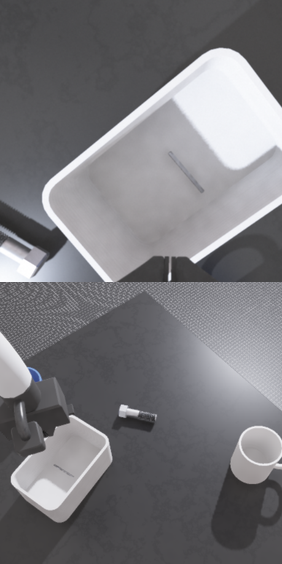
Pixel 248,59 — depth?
Approximately 238 mm

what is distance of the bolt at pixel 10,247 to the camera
Approximately 285 mm

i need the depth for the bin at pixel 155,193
Approximately 267 mm

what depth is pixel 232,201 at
Approximately 223 mm

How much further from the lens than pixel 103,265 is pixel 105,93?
Approximately 57 mm

